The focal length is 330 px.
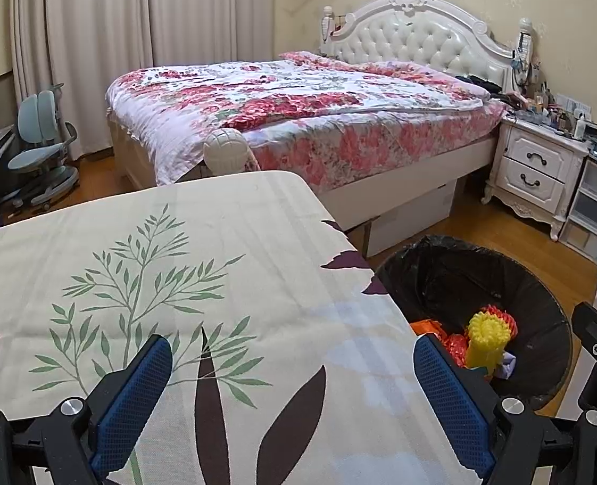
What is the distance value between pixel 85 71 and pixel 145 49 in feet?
1.79

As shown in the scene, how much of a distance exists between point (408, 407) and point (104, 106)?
9.818ft

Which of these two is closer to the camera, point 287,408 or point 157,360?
point 157,360

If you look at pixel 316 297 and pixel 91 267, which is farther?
pixel 91 267

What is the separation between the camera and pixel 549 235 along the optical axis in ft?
4.89

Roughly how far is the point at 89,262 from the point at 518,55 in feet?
7.56

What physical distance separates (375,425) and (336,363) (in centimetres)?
5.1

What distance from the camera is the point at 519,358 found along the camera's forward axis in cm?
33.2

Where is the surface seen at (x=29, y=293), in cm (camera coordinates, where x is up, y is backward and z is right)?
(-4.9, -24.1, -26.6)

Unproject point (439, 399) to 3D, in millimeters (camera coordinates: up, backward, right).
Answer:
(-50, -89, 45)

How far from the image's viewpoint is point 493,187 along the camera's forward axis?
1678 mm

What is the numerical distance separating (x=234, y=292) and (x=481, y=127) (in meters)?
1.58

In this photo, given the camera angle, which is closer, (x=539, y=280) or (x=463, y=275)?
(x=539, y=280)

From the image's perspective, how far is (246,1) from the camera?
2.55 metres

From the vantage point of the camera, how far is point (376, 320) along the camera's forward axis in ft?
0.79

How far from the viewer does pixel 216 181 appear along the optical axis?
1.423ft

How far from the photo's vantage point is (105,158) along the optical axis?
2453mm

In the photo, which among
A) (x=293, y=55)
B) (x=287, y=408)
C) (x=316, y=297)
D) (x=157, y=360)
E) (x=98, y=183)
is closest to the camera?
(x=157, y=360)

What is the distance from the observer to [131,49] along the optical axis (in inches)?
85.11

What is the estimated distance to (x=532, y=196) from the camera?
4.842 ft

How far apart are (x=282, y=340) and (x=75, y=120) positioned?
9.556ft

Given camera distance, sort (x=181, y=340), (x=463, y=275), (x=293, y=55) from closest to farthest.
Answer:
(x=181, y=340) < (x=463, y=275) < (x=293, y=55)

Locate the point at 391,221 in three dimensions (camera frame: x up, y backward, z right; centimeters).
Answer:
(8.6, -128.1, 37.2)
